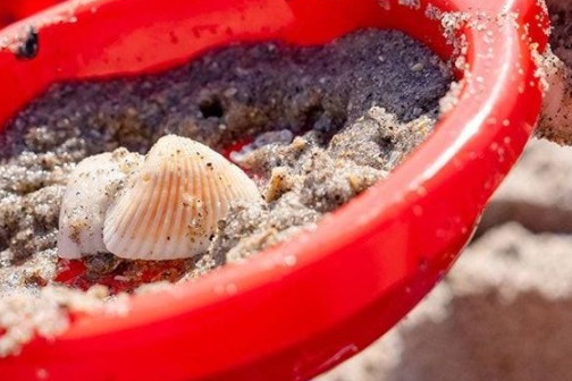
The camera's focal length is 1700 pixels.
How far does the red plastic sieve seen at x=270, y=286 lie from the point of view of this shot?
Answer:
37 cm
How far does the white ridged seashell seen at x=175, y=202 lie from the point of view of this shot?
Answer:
43 cm
What's the actual width across the white ridged seashell seen at x=175, y=202?
Answer:
4 cm
